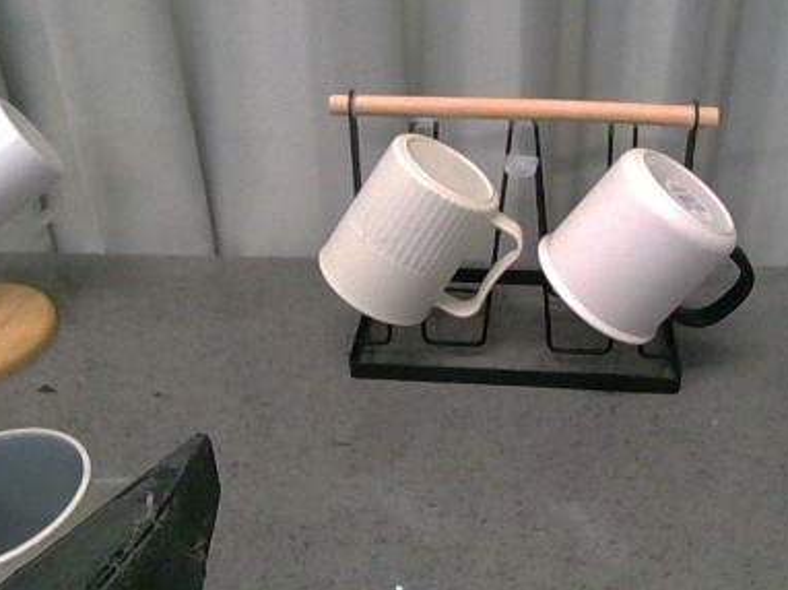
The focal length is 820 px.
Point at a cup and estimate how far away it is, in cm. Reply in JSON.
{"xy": [421, 211], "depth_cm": 47.9}
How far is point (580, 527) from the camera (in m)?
0.451
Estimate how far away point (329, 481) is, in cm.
48.1
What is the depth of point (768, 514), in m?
0.458
